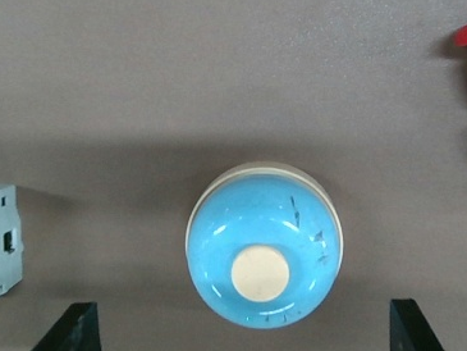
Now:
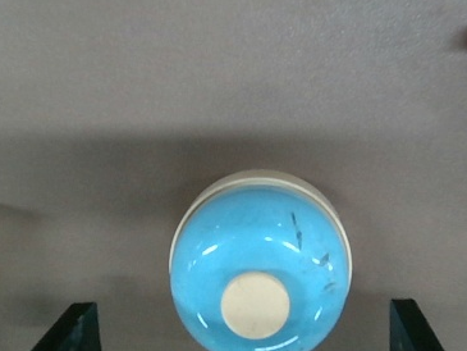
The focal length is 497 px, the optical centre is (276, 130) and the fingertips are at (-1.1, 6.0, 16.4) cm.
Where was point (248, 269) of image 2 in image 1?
[254, 243]
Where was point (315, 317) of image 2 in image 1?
[311, 285]
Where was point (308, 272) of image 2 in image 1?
[305, 246]
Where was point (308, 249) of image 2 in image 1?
[305, 227]
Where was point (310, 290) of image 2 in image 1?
[306, 261]
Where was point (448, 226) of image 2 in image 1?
[427, 210]
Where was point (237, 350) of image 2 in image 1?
[244, 314]
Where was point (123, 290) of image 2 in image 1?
[145, 266]
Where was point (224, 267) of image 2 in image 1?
[233, 242]
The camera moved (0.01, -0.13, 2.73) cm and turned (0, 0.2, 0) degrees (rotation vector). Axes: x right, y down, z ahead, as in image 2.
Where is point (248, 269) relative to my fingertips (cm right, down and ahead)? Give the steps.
Same point in image 1: (254, 243)
Lens distortion: small
Without the rotation = (254, 243) rotated by (0, -0.2, 0) degrees = (252, 243)
Disparity in y = 243 - 269 = -26 px
Pixels from centre = 243 - 130 = 113 px
Depth = (focal length · move down - pixels from centre · move ahead) / disparity = (497 · (-0.13) - 113 · 2.73) / (-26) = (-64.61 - 308.49) / (-26) = -373.1 / (-26) = 14.4 cm
Right of the camera = (x - centre x) · depth / focal length = (248 - 276) · 14.4 / 497 = -0.8 cm
Down from the camera = (y - centre y) · depth / focal length = (269 - 130) · 14.4 / 497 = 4.0 cm
From the fingertips = (right, down, depth) - fingertips = (-0.8, 4.0, 14.4) - (-1.1, 6.0, 16.4) = (0.3, -2.0, -2.0) cm
Would closing now pinch that exact spot? no
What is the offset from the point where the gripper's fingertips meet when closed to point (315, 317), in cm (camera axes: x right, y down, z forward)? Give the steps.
Same point in image 1: (311, 285)
Lens distortion: small
Without the rotation = (311, 285) rotated by (0, -0.2, 0) degrees = (309, 285)
Disparity in y = 285 - 317 = -32 px
Pixels from centre = 285 - 130 = 155 px
Depth = (focal length · move down - pixels from centre · move ahead) / disparity = (497 · (-0.13) - 155 · 2.73) / (-32) = (-64.61 - 423.15) / (-32) = -487.76 / (-32) = 15.2 cm
Right of the camera = (x - centre x) · depth / focal length = (315 - 276) · 15.2 / 497 = 1.2 cm
Down from the camera = (y - centre y) · depth / focal length = (317 - 130) · 15.2 / 497 = 5.7 cm
From the fingertips = (right, down, depth) - fingertips = (1.2, 5.7, 15.2) - (-1.1, 6.0, 16.4) = (2.3, -0.3, -1.2) cm
Would closing now pinch that exact spot? maybe
